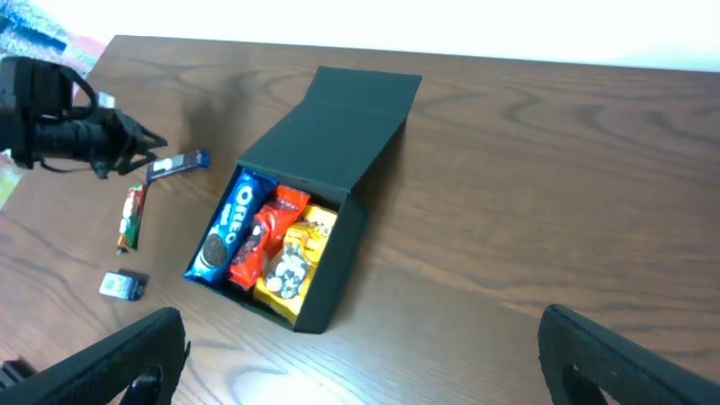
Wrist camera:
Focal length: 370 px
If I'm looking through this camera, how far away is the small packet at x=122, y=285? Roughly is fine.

approx. 61 cm

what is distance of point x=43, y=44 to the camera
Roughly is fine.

approx. 106 cm

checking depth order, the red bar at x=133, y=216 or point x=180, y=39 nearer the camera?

the red bar at x=133, y=216

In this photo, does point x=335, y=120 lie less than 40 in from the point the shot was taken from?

yep

